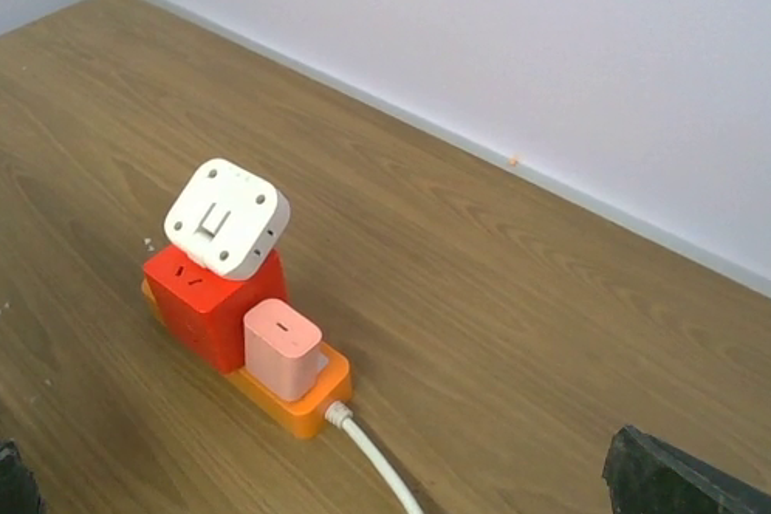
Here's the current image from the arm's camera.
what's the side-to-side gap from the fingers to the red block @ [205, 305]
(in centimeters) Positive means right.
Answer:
-6.2
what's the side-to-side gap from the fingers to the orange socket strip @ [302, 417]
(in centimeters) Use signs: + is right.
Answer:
-1.0
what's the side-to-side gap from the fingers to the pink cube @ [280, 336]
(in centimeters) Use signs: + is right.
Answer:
-2.1
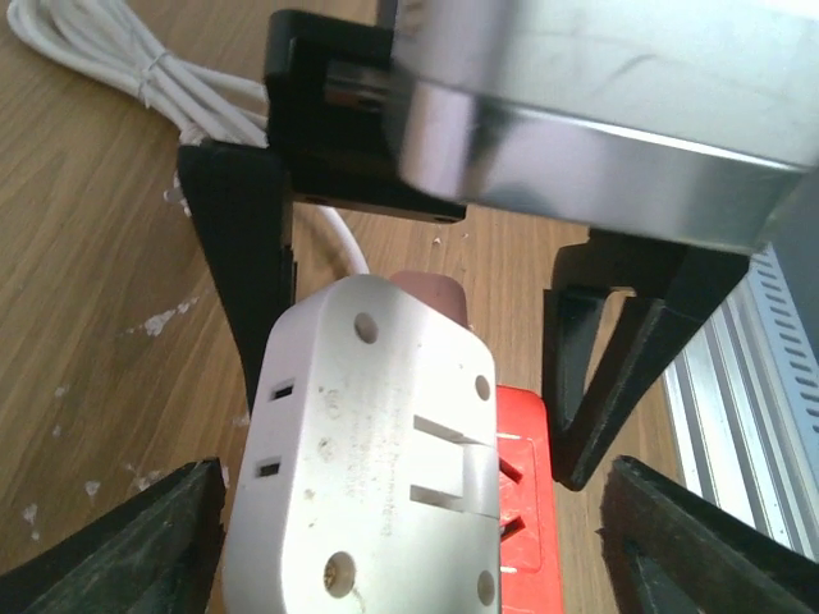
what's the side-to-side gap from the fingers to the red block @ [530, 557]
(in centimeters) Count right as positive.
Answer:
2.7
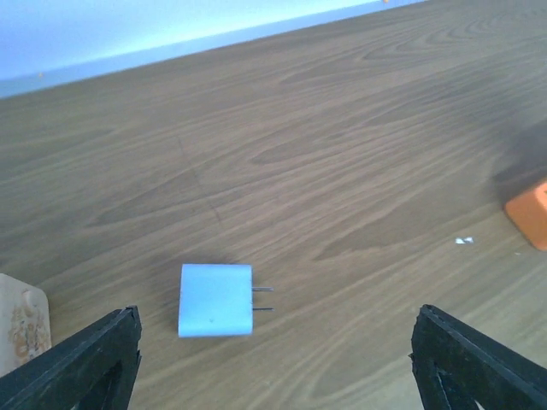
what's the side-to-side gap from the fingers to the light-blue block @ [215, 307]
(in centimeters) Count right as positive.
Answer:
-3.3
